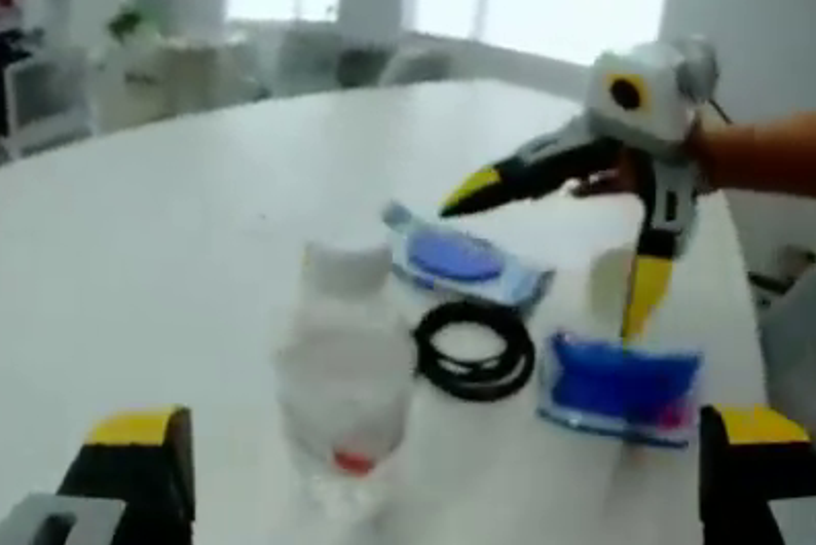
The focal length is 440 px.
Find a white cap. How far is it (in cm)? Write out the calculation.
Position in the image: (336, 270)
Edges: (303, 269), (389, 269)
Span in pixels = 389 - 303 = 86 px
Real span ~ 3.0 cm
Depth = focal length * real span / span in pixels = 440 * 3.0 / 86 = 15.3 cm
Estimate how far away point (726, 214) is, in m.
0.825
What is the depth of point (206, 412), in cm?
24.9
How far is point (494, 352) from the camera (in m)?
0.359
